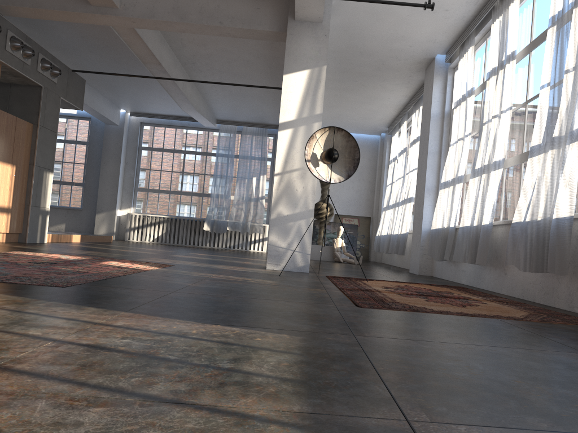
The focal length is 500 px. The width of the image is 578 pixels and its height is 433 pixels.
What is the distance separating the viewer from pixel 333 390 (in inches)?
55.3

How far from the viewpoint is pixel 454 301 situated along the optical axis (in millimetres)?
4305

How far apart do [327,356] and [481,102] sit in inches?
258

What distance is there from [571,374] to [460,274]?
565 cm

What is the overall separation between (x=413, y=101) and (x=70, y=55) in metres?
7.55

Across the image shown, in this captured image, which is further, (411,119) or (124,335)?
(411,119)

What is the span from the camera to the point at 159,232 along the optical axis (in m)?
15.3

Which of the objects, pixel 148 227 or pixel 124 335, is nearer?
pixel 124 335

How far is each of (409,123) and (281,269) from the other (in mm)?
7667

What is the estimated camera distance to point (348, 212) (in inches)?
623

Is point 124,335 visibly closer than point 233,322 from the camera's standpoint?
Yes

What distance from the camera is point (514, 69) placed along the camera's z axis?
609cm

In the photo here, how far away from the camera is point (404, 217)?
1091 centimetres

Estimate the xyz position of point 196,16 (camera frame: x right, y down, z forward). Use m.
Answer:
(-1.61, -2.99, 7.06)

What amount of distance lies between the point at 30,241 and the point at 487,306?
777 cm

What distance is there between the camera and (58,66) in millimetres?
9109

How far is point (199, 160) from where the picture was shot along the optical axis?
51.5 ft

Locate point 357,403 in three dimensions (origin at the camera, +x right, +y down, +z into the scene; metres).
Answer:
(0.12, 0.46, 1.31)

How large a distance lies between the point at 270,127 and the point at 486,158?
10036 millimetres

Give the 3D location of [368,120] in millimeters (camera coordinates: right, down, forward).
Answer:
(1629, -2999, 14061)

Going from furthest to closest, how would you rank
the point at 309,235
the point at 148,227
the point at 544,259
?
1. the point at 148,227
2. the point at 309,235
3. the point at 544,259

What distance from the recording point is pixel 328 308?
10.5ft

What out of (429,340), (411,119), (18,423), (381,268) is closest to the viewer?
(18,423)
